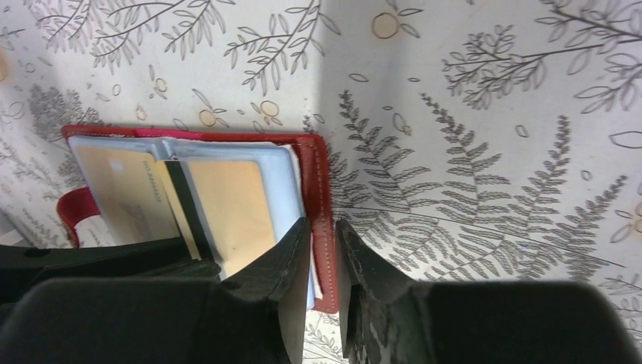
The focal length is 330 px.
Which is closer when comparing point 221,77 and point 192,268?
point 221,77

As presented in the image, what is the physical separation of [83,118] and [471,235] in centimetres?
20.8

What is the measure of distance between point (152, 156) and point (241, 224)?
0.055 metres

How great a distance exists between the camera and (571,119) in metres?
0.101

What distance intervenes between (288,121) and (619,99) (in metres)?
0.109

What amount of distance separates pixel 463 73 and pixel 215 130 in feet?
0.349

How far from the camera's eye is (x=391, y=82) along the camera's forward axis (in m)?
0.115

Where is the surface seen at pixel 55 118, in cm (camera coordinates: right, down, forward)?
(-15.4, -3.7, 19.0)

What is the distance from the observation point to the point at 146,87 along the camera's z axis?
0.155 metres

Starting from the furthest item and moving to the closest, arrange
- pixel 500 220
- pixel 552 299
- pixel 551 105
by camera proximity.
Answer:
pixel 500 220 > pixel 551 105 > pixel 552 299

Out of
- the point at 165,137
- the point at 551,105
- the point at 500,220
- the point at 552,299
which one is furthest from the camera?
the point at 165,137

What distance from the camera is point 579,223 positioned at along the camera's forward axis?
0.375 feet

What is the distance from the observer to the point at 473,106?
109mm

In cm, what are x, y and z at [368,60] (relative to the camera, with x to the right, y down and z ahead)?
(1.6, -4.2, 11.4)

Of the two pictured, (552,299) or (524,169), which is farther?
(524,169)

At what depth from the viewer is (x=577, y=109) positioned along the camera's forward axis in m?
0.099

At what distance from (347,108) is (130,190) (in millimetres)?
131

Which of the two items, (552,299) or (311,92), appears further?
(311,92)

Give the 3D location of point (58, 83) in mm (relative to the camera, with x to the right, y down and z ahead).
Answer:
(-141, -53, 176)

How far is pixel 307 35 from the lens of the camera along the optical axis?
0.117 m

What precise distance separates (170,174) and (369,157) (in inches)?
3.78

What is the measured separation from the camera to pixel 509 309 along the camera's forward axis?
31 mm

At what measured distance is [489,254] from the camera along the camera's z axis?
0.437ft
